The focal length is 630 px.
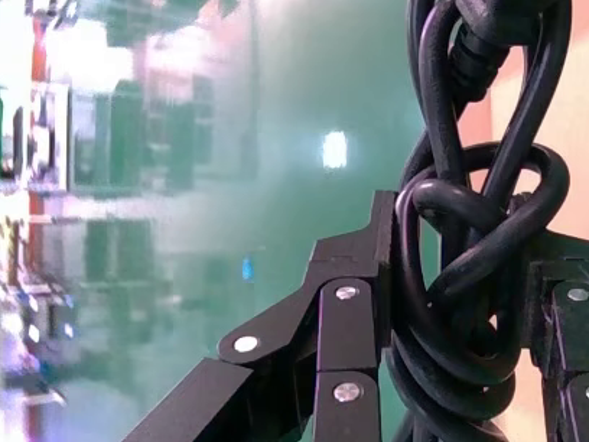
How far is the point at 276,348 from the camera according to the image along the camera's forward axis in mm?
112

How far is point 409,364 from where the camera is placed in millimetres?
140

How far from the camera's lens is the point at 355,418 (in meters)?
0.093

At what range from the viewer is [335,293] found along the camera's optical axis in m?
0.120

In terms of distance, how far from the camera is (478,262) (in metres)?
0.131

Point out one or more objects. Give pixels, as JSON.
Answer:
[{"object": "knotted power cord", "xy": [484, 166]}]

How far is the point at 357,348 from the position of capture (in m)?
0.106

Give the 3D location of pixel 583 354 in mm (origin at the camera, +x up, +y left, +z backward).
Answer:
(-23, -49, -99)

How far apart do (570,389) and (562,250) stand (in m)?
0.048

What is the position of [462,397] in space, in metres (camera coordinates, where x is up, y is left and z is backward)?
(-0.039, -0.037, -0.135)

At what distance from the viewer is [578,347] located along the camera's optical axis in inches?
3.98

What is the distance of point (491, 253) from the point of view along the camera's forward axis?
0.427 ft
